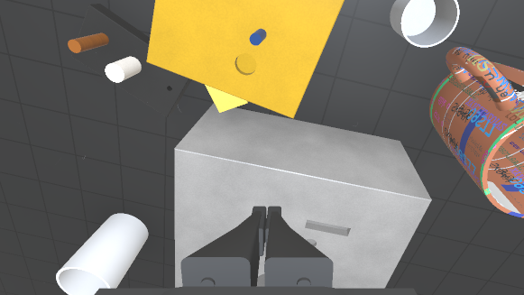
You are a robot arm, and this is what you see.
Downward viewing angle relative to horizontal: 58 deg
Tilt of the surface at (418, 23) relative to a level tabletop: 0 deg
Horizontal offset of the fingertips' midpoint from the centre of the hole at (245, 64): 84mm
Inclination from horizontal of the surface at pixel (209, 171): 0 deg
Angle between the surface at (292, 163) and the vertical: 0 deg
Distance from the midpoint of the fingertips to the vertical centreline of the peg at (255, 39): 98mm
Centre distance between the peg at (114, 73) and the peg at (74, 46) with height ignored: 26mm
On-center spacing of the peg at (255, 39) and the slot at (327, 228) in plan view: 130mm
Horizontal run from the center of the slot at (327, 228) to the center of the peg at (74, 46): 202mm
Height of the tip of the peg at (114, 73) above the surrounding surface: 22mm
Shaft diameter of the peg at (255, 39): 5mm
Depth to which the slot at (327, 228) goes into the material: 6mm
